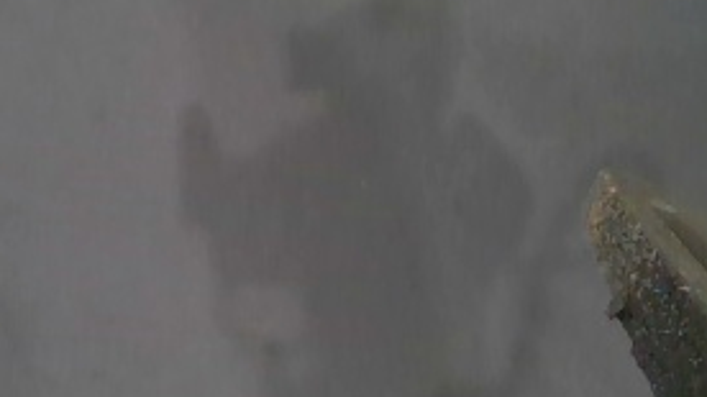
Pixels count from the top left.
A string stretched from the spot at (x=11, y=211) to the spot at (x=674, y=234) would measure 28 cm.
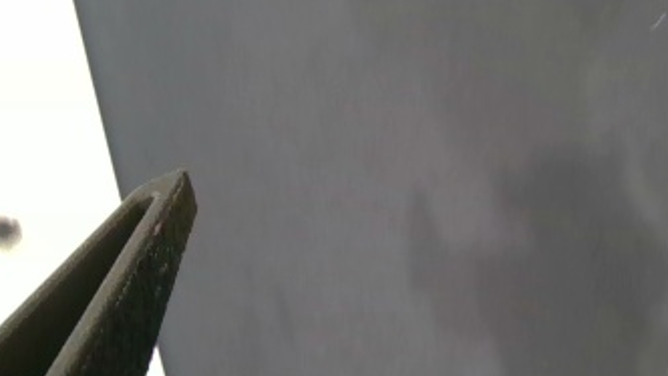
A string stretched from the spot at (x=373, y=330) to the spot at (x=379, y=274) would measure 3 cm.
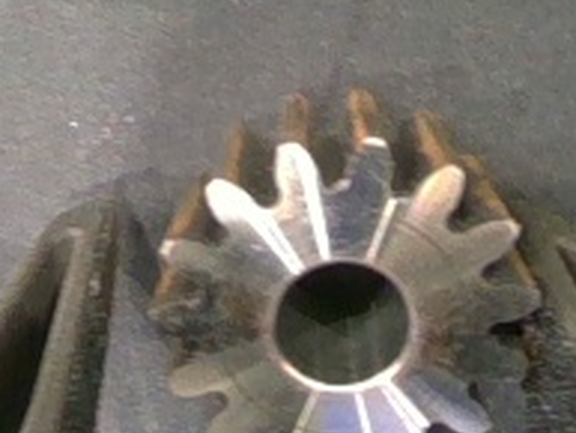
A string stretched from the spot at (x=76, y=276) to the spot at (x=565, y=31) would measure 7 cm.
